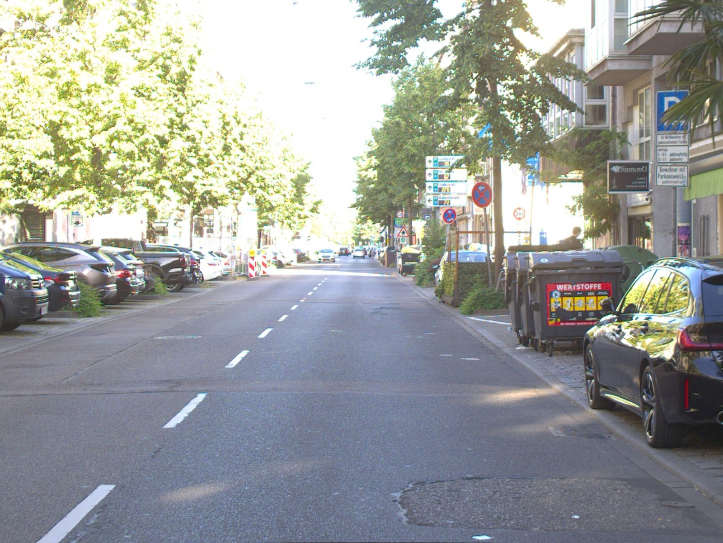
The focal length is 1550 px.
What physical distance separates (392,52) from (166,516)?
2744 centimetres

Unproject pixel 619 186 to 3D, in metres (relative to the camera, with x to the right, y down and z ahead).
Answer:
(6.68, -2.19, 40.08)

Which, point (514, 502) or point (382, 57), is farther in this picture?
point (382, 57)

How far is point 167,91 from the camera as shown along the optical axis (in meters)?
46.4

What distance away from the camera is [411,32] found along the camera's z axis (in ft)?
118

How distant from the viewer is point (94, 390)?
56.1 feet

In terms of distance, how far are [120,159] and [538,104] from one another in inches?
764

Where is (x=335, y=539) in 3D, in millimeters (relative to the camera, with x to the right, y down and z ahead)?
(-137, 1419, 8261)

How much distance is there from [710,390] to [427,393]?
576cm

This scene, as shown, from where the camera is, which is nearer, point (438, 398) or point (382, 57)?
point (438, 398)

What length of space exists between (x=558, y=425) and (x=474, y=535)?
218 inches

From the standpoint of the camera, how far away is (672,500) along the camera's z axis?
980cm

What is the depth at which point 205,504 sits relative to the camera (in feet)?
30.6

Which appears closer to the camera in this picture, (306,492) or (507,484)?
(306,492)

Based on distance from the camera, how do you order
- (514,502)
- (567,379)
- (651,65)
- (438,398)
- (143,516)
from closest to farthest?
(143,516)
(514,502)
(438,398)
(567,379)
(651,65)

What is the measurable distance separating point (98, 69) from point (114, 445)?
36.6 meters

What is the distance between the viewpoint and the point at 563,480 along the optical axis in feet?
34.6

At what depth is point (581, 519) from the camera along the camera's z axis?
904 cm

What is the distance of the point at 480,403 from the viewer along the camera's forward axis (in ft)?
51.1

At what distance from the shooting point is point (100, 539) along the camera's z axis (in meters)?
8.23

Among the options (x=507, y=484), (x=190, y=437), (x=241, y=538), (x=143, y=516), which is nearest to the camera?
(x=241, y=538)

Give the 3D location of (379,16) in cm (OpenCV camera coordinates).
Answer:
(43, -588, 3591)

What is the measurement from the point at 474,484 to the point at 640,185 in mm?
27917
